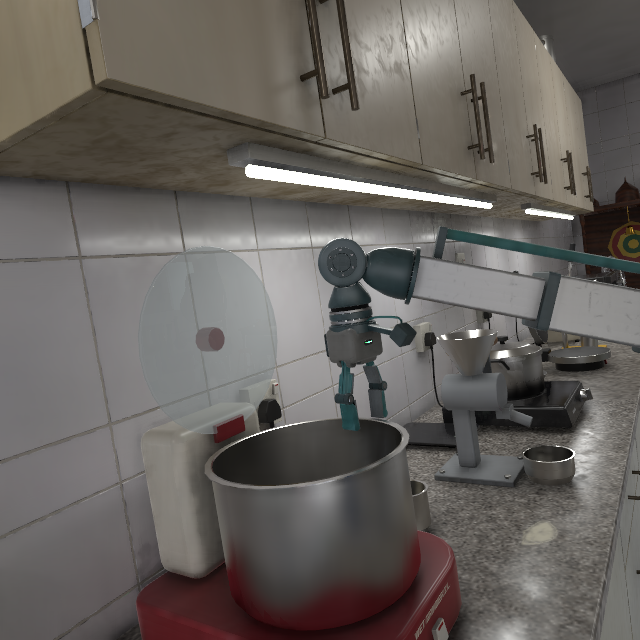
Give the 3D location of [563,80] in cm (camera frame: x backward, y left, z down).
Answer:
(-271.8, -126.7, -124.6)

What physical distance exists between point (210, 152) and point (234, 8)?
0.592ft

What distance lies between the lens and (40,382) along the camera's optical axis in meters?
0.70

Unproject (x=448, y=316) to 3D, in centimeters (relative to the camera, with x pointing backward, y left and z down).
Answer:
(-195.9, -48.2, -1.3)

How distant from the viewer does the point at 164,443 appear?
0.72 meters

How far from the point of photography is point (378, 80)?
89.4 centimetres

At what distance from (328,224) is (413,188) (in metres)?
0.26

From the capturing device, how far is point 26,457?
677 millimetres

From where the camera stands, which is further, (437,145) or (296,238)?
(296,238)

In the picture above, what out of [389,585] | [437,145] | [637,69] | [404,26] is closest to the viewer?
[389,585]

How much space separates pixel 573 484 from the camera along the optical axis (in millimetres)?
1022

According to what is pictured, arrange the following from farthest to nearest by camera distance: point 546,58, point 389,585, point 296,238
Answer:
1. point 546,58
2. point 296,238
3. point 389,585

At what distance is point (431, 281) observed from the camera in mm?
722

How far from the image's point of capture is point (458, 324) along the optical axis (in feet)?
6.69

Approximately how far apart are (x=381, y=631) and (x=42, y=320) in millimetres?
576

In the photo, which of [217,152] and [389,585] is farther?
[217,152]

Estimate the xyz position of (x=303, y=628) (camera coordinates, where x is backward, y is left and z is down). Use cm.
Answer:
(-58.2, 1.8, 34.4)

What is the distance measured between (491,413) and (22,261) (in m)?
1.18

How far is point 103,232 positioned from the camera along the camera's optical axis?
0.80m

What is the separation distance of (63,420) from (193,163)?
0.41m

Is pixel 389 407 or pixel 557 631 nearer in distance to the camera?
pixel 557 631

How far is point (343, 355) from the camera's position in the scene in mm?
742

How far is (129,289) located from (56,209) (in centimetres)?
15.6
